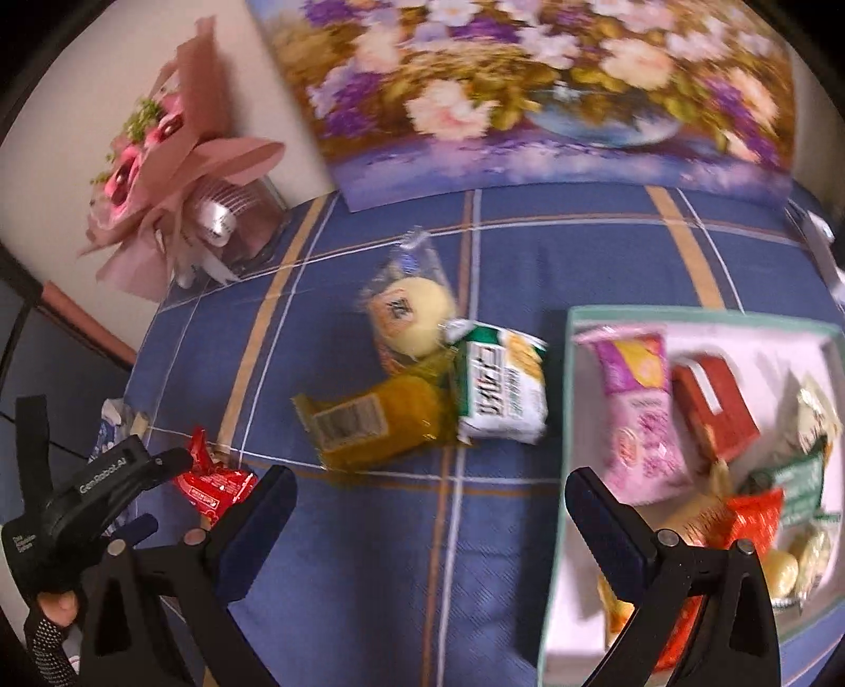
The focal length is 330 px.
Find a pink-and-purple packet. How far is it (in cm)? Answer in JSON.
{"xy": [637, 418], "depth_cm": 13.5}
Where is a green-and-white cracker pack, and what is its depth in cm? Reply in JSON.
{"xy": [502, 391], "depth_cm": 16.8}
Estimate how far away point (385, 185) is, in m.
0.32
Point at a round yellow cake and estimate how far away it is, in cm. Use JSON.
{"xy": [415, 317], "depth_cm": 19.9}
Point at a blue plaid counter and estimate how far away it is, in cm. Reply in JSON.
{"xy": [370, 555], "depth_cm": 18.3}
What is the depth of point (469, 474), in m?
0.19
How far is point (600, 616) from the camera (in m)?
0.12
